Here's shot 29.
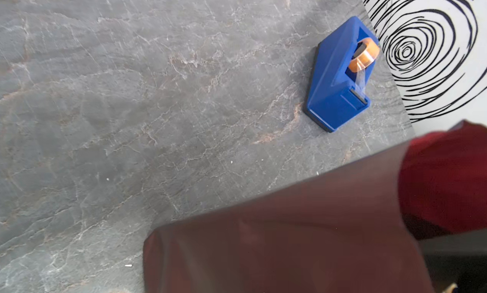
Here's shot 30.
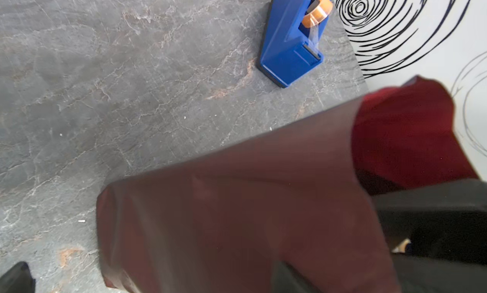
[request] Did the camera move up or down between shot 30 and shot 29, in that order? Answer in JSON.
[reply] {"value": "up"}
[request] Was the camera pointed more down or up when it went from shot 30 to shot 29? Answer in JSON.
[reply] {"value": "up"}
